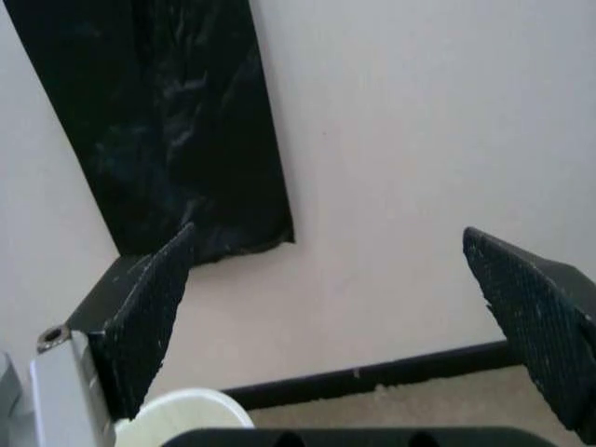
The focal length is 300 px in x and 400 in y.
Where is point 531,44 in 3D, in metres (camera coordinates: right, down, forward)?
(0.347, -0.198, 0.437)

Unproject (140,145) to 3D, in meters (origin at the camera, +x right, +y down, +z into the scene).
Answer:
(-0.252, -0.096, 0.488)

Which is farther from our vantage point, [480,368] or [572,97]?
[480,368]

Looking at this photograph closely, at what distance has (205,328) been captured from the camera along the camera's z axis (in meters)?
0.64

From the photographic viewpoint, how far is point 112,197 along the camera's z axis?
1.683ft

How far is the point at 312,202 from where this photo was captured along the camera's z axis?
0.54 m

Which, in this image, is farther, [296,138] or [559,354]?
[296,138]

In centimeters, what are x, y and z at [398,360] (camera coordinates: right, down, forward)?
(21.7, 21.6, 63.3)

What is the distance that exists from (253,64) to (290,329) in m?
0.39

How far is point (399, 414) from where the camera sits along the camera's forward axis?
602mm

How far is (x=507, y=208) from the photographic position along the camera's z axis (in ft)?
1.70

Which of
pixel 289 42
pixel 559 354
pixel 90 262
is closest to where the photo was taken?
pixel 559 354

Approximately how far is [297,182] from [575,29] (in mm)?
438

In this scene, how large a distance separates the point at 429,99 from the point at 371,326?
338 millimetres

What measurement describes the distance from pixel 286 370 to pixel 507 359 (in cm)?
45.4

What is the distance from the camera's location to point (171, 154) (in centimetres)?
48.6

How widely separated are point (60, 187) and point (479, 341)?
85.1 cm

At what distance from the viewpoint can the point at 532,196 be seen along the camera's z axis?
1.668ft

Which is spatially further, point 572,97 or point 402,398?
point 402,398

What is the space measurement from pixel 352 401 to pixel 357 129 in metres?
0.43

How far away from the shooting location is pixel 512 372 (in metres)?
0.60

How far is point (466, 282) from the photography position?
0.57 m

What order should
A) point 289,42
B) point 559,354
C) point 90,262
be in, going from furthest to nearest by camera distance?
point 90,262, point 289,42, point 559,354
